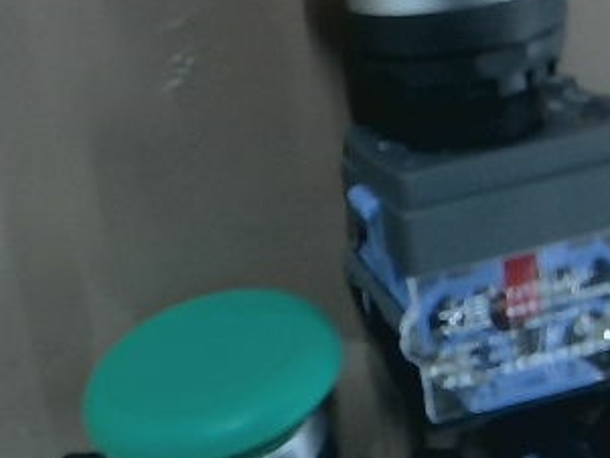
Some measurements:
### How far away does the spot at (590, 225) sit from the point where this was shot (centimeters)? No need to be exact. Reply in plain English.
The spot at (590, 225) appears at a camera distance of 14 centimeters.

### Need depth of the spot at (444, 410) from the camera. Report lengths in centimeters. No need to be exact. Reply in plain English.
In this image, the depth of the spot at (444, 410) is roughly 14 centimeters.

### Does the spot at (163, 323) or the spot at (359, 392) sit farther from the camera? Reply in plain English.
Of the spot at (163, 323) and the spot at (359, 392), the one sitting further away is the spot at (359, 392).

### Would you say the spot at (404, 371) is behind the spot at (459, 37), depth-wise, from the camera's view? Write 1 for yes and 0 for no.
1

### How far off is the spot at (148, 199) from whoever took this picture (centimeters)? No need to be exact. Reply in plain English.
The spot at (148, 199) is at a depth of 15 centimeters.

